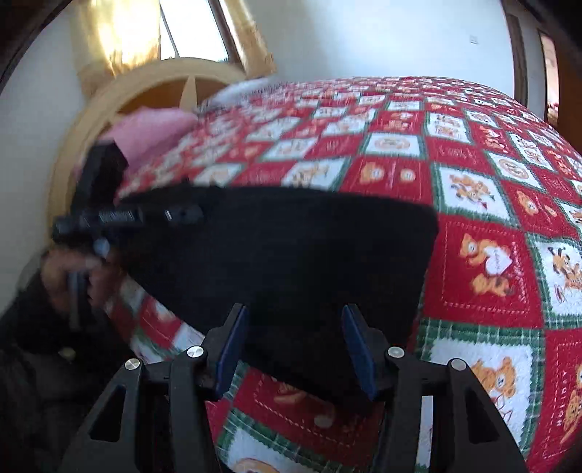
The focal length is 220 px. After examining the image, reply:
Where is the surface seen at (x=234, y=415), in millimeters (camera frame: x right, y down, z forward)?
(-39, 108, 113)

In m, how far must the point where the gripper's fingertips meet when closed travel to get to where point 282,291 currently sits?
0.024

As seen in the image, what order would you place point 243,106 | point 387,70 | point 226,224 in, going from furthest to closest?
1. point 387,70
2. point 243,106
3. point 226,224

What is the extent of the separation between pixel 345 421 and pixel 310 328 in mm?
62

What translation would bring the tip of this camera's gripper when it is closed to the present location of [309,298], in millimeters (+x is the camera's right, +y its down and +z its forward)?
(9, -5, 12)

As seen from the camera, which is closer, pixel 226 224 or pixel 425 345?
pixel 425 345

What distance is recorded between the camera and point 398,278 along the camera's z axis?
127 millimetres

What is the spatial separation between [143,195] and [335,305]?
0.391 m

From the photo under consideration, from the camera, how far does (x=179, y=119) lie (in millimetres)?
750

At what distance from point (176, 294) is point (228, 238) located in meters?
0.077

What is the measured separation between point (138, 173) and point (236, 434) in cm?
78.8

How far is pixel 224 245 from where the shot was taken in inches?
7.88

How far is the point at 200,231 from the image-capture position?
226 millimetres

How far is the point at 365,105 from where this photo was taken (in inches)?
17.53

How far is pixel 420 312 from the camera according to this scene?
114 millimetres

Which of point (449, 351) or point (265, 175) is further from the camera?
point (265, 175)

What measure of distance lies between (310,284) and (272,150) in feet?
0.941

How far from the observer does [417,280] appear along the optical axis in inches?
4.89

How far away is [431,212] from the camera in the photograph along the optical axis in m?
0.157

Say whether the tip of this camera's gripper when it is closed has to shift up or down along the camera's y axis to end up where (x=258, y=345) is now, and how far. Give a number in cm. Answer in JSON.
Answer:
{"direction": "down", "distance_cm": 2.6}

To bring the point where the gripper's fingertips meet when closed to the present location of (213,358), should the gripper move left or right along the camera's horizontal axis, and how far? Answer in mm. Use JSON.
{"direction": "left", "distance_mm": 30}

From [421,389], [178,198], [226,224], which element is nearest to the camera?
[421,389]

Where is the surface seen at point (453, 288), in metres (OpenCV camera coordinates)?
(0.102, 0.024, 0.115)

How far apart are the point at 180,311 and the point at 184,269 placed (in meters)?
0.046

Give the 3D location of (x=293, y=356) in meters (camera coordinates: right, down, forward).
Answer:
(0.000, 0.064, 0.123)

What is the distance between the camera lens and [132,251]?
0.261 m

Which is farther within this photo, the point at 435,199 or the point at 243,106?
the point at 243,106
